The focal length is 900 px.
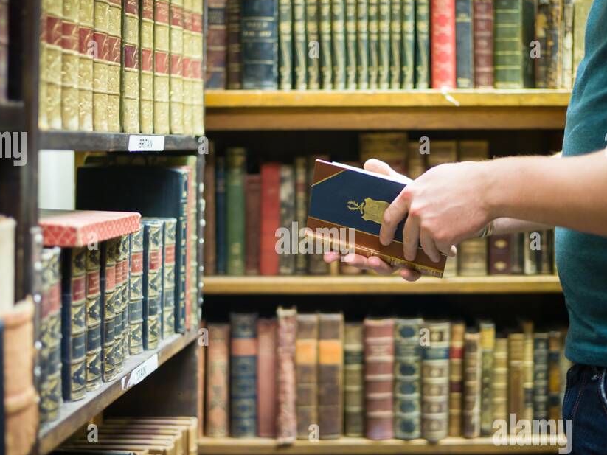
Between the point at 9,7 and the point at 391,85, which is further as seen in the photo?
the point at 391,85

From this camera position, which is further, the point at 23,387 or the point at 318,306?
the point at 318,306

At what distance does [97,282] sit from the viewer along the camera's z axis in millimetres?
1197

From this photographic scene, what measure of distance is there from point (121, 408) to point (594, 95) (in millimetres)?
1150

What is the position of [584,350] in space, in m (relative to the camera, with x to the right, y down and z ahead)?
(0.33, 0.14, 1.04)

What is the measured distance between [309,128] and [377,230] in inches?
39.6

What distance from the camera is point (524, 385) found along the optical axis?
7.10 ft

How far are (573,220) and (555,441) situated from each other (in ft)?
4.45

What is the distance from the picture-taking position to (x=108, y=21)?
4.22ft

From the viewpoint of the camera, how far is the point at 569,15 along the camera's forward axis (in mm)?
2132

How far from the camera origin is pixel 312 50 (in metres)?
2.12

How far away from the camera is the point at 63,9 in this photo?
1120 millimetres

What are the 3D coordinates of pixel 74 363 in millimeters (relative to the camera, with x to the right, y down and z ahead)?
(-282, 168, 1112)

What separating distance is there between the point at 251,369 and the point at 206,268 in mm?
269

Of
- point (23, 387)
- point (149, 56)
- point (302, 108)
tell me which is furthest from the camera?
point (302, 108)

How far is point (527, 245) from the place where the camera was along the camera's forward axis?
219 cm

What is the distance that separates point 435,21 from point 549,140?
60 centimetres

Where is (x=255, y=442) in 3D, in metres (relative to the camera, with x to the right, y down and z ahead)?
(-0.11, 0.51, 2.13)

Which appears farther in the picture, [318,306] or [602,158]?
[318,306]

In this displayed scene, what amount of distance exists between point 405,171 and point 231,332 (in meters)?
0.57

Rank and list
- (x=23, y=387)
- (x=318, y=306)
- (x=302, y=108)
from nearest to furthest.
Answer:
(x=23, y=387) < (x=302, y=108) < (x=318, y=306)

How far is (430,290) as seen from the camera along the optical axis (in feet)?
6.98

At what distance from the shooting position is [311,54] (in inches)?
83.3
